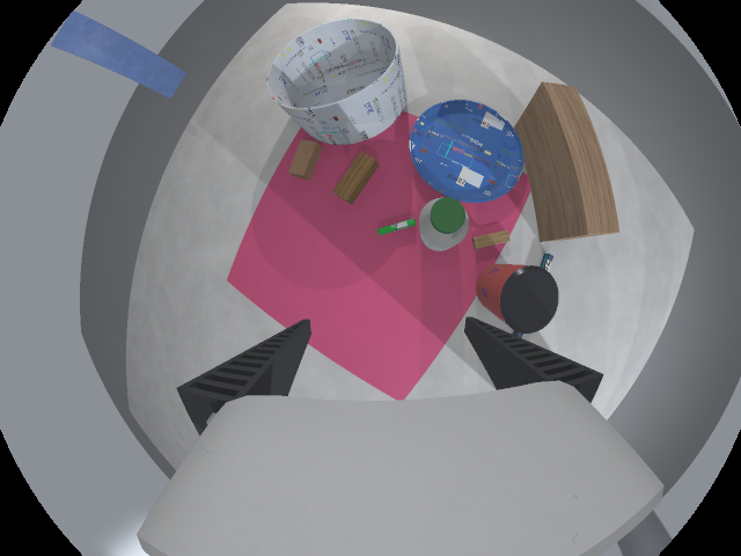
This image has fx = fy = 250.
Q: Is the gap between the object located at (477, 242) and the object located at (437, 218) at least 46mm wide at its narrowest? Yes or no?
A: No
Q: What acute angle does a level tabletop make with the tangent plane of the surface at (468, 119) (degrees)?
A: 0
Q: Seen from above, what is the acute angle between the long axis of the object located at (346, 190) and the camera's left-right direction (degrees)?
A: 55
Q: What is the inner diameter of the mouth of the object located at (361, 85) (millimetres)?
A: 182
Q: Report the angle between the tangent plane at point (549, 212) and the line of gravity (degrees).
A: 0
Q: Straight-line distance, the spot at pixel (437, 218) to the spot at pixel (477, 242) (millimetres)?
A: 142
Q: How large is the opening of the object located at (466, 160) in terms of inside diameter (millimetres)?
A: 163
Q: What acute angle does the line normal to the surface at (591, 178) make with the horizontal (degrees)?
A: 90
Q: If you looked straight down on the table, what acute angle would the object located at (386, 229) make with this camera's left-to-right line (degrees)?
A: 15
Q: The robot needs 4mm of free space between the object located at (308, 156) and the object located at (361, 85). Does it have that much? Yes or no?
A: Yes
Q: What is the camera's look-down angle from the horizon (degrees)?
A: 77
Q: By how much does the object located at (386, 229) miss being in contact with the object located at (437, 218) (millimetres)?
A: 7
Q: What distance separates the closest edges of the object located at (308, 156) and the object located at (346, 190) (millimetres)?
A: 57
